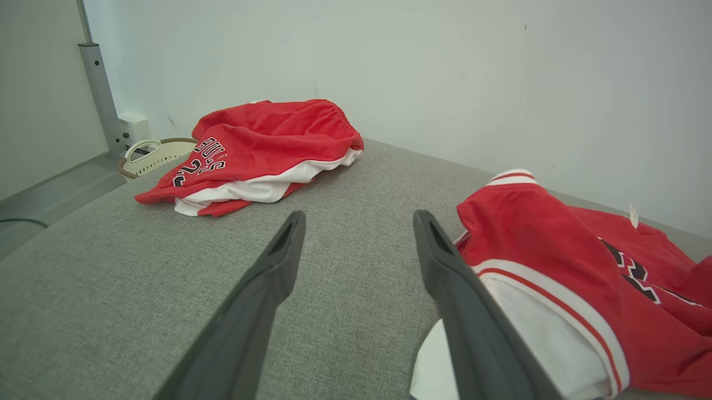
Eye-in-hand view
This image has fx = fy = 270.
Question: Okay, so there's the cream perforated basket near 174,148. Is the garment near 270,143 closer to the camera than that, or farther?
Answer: closer

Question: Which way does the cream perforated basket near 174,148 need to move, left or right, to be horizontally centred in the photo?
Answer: right

